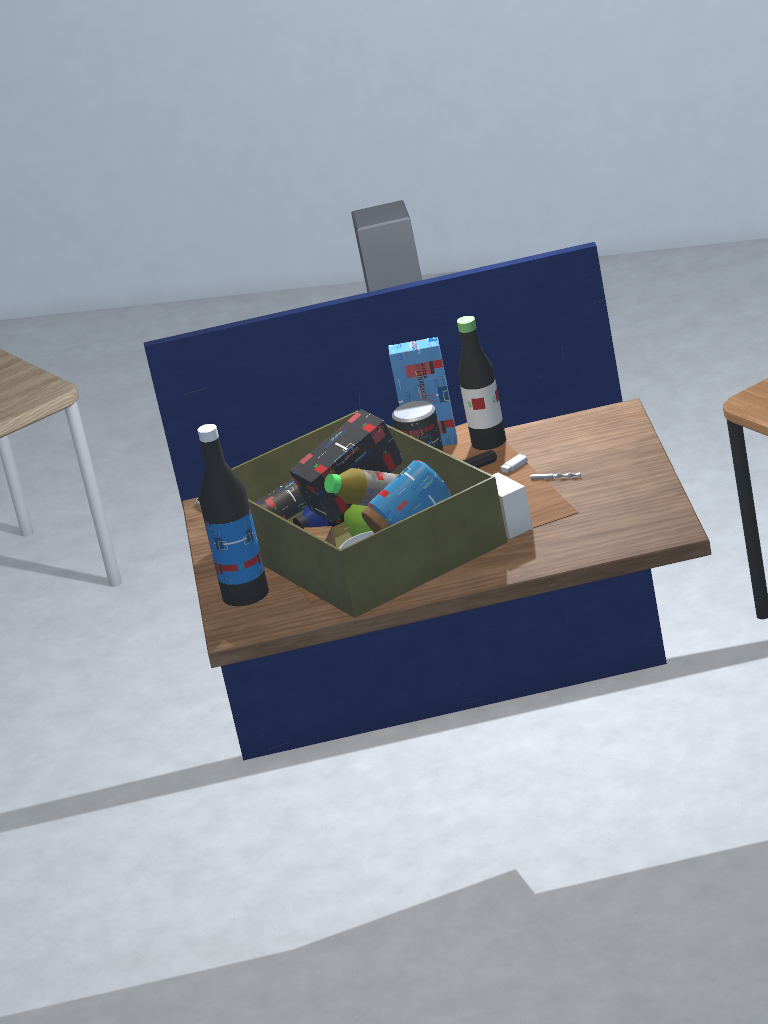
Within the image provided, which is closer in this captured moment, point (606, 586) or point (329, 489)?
point (329, 489)

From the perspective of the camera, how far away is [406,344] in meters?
5.565

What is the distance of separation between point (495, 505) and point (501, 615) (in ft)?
3.129

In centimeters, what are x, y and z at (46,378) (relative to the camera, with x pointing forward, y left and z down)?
(683.9, 70.2, -27.8)

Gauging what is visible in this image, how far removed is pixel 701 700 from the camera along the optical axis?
611.3cm

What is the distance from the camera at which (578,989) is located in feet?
17.657

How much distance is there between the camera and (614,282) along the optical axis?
25.877ft

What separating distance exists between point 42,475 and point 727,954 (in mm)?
2643

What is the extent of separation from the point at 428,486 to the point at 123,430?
8.333ft

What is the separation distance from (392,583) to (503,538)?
21.6 centimetres

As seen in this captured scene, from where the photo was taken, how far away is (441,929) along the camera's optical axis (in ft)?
18.397

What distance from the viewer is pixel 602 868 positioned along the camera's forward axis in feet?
18.639

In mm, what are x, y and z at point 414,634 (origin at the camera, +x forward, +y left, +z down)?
(6156, -57, 229)

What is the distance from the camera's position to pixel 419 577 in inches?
204.26

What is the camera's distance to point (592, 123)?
788.2cm

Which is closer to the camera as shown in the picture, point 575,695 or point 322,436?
point 322,436

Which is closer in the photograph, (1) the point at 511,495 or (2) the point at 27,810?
(1) the point at 511,495
